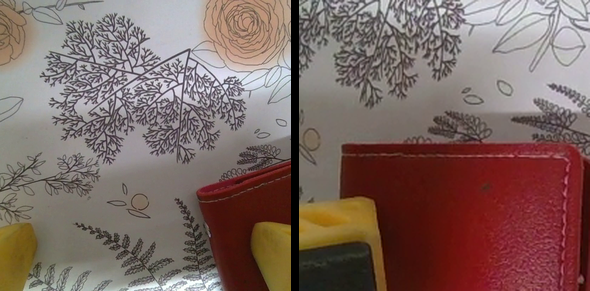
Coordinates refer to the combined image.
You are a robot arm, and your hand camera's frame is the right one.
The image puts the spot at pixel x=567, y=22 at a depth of 14.1 centimetres.
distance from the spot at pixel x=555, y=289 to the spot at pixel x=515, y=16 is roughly 7.3 centimetres
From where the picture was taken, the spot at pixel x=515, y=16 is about 14.9 centimetres away.
